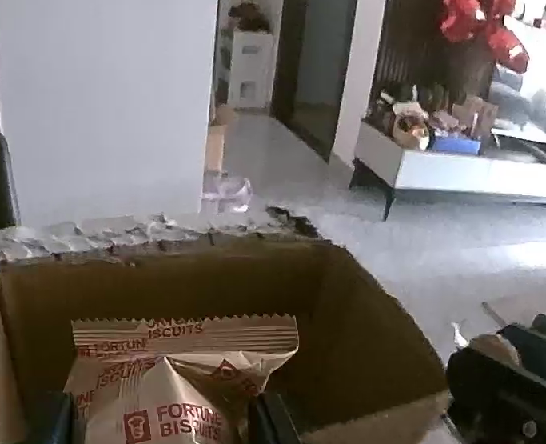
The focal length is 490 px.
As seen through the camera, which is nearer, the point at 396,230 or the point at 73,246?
the point at 73,246

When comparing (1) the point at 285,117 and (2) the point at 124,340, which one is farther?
(1) the point at 285,117

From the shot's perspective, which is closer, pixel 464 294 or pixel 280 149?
pixel 464 294

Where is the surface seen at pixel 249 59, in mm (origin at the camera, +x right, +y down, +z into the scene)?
(-133, -1167, 3416)

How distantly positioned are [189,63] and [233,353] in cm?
129.0

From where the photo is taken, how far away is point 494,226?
265.7cm

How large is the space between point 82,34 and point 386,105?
63.28 inches

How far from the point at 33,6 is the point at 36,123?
0.326 meters

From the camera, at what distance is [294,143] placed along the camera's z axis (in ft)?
10.247

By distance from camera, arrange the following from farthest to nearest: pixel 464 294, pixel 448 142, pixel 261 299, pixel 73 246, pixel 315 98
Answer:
pixel 315 98
pixel 448 142
pixel 464 294
pixel 73 246
pixel 261 299

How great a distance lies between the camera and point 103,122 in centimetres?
127.7

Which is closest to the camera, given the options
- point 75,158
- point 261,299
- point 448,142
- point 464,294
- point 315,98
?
point 261,299

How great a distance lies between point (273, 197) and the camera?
2.390m

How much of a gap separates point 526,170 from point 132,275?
286.2 centimetres

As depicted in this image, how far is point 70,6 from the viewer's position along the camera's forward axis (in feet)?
3.563

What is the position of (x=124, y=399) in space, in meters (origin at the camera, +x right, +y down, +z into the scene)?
(-0.031, 0.037, 0.095)

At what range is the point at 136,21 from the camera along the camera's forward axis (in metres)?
1.179

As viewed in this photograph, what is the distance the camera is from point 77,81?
1.190 metres

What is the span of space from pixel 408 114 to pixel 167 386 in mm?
2309

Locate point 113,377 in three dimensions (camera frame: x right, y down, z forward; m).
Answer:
(-0.035, 0.035, 0.103)

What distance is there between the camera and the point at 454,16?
2264mm

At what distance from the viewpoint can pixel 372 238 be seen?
7.278ft

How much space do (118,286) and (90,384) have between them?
0.186m
